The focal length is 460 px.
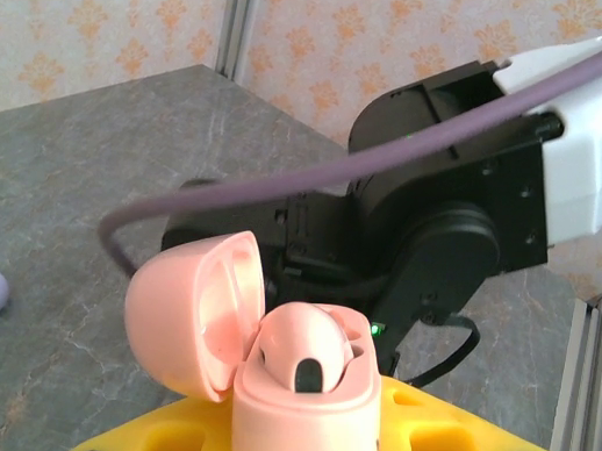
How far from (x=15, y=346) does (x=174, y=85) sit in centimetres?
50.0

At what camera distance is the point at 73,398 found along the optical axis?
331 millimetres

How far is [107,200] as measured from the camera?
49.5 centimetres

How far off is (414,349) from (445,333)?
0.052 m

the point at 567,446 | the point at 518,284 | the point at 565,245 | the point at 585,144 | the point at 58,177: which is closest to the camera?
the point at 585,144

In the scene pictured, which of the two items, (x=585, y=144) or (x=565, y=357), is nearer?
(x=585, y=144)

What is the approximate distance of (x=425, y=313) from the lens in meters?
0.172

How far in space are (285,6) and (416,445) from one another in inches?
31.36

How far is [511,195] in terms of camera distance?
0.152m

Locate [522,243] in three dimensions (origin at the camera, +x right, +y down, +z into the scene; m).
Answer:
(0.080, 0.007, 0.165)

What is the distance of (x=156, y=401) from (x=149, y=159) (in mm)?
321

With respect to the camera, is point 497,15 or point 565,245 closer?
point 497,15

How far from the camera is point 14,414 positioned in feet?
1.022

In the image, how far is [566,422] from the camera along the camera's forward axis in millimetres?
453

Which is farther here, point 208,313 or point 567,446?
point 567,446

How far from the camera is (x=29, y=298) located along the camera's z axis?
1.248ft

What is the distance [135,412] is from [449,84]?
0.308 metres

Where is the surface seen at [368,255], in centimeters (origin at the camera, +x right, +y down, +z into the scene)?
(2.5, 1.1, 17.0)

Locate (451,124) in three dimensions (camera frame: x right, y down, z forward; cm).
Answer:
(4.7, -3.1, 14.3)

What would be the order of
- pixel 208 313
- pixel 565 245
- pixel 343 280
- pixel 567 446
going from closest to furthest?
pixel 208 313, pixel 343 280, pixel 567 446, pixel 565 245

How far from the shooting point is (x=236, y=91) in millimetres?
777

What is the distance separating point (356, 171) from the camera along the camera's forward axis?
0.462 feet

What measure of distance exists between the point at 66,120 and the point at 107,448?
0.609 meters
